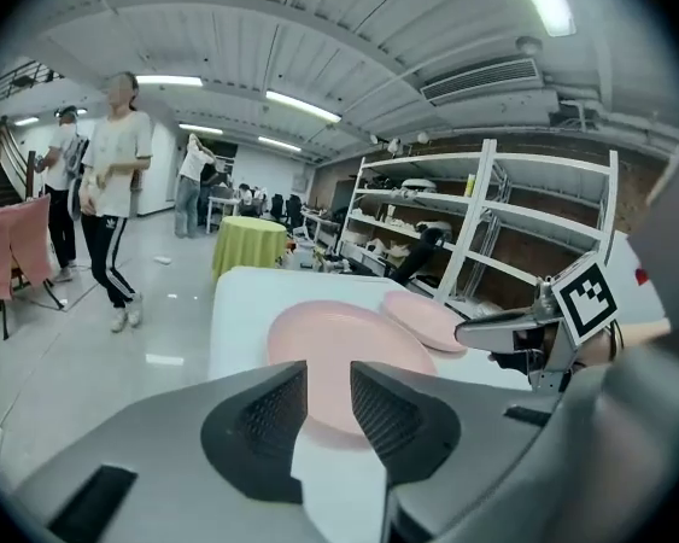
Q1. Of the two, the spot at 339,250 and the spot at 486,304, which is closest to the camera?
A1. the spot at 486,304

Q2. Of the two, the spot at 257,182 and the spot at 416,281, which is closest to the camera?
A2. the spot at 416,281

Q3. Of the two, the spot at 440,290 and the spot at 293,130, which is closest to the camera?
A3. the spot at 440,290

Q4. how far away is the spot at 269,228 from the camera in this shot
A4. 4.9 feet

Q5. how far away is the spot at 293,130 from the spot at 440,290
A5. 16.9 feet

